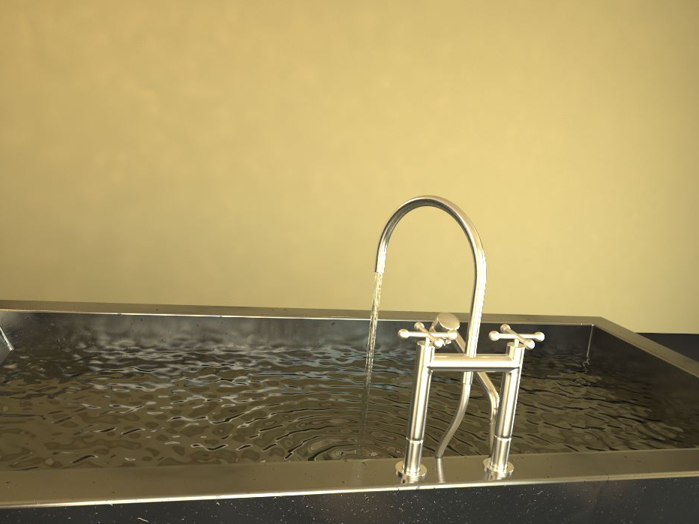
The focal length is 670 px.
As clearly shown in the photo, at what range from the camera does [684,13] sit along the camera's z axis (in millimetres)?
4772

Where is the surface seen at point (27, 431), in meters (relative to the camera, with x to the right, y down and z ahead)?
(-0.66, 0.35, 1.37)

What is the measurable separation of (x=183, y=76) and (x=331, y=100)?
3.04 ft

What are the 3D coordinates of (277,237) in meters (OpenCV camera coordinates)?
(-0.48, -0.16, 4.37)

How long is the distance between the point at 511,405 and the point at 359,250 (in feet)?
11.2

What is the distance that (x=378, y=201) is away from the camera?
14.7ft

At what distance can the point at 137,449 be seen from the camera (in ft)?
4.43

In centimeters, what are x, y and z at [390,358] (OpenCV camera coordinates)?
(13, 30, 205)

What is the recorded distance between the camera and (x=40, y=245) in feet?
13.2

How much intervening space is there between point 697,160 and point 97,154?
169 inches

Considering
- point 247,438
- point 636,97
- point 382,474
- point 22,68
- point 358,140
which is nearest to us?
point 382,474

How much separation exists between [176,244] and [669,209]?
3659mm

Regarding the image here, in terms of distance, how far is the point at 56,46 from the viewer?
3823mm

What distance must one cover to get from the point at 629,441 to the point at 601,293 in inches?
145

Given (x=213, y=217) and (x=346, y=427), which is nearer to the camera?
(x=346, y=427)

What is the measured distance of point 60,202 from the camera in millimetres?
3999

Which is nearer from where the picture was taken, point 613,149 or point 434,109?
point 434,109

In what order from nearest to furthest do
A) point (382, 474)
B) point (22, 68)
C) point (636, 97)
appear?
point (382, 474), point (22, 68), point (636, 97)

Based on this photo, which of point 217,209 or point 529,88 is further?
point 529,88

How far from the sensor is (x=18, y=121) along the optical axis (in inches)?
152

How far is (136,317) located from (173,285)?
244 centimetres

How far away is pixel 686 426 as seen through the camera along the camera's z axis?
1.75 meters

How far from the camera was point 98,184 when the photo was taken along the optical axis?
13.2ft
